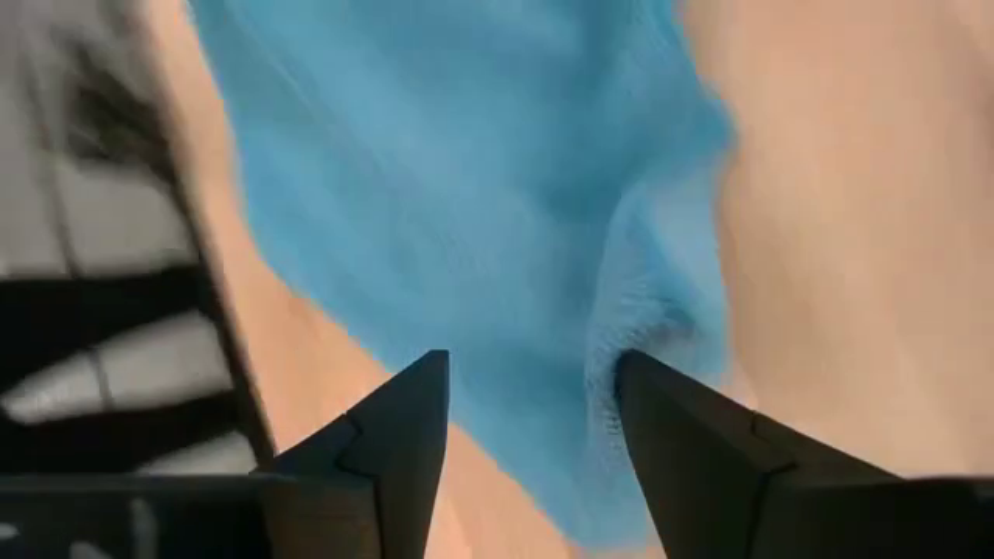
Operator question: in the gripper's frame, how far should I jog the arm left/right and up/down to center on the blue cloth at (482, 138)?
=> Move 0.015 metres to the left and 0.038 metres up.
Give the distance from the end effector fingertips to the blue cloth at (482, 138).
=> 0.122 metres away.
